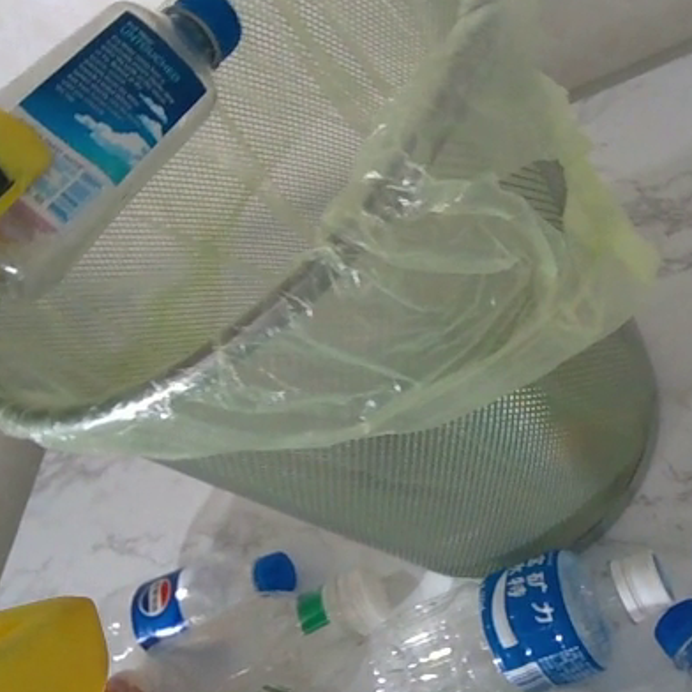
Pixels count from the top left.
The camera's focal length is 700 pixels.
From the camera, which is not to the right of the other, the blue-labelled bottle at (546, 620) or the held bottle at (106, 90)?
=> the held bottle
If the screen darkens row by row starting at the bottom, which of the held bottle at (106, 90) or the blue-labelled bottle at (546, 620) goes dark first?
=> the blue-labelled bottle
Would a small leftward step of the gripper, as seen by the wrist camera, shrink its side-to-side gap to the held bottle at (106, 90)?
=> yes
